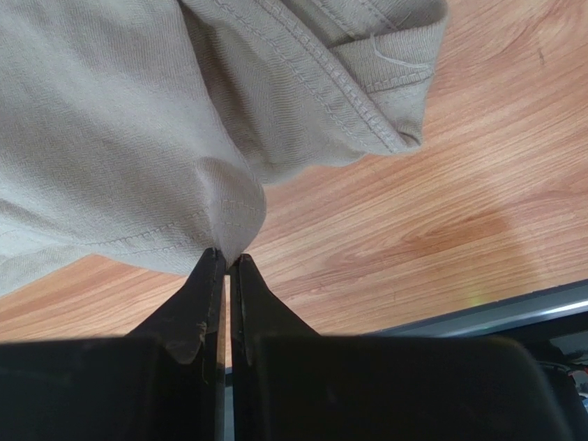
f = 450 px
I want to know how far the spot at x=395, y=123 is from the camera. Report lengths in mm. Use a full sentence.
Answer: The z-distance from the camera to the spot at x=395, y=123 is 161mm.
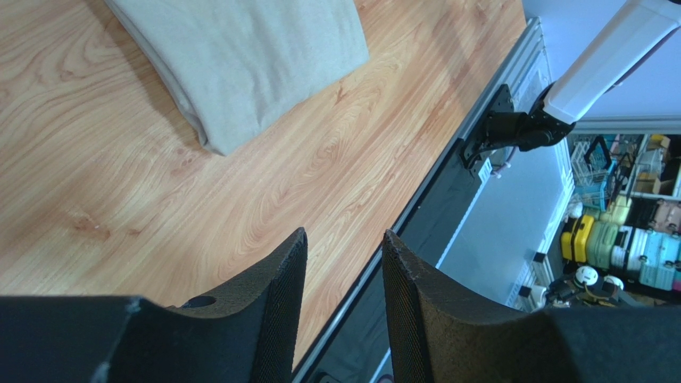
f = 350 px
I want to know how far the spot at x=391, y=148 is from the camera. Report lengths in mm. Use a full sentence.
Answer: The z-distance from the camera to the spot at x=391, y=148 is 488mm.
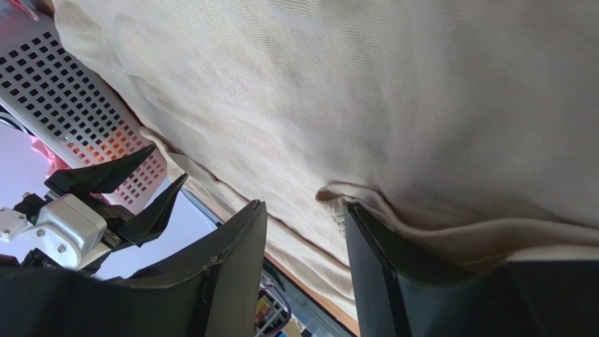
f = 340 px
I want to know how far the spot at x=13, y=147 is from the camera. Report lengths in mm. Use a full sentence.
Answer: The z-distance from the camera to the spot at x=13, y=147 is 592mm.
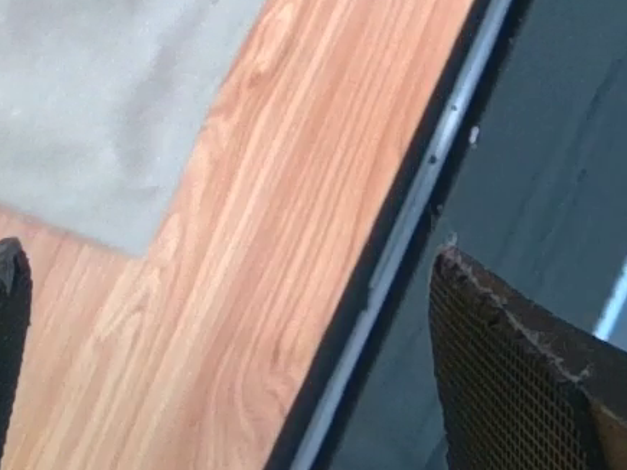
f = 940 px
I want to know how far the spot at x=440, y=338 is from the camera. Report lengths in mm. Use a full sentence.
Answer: The z-distance from the camera to the spot at x=440, y=338 is 142mm.
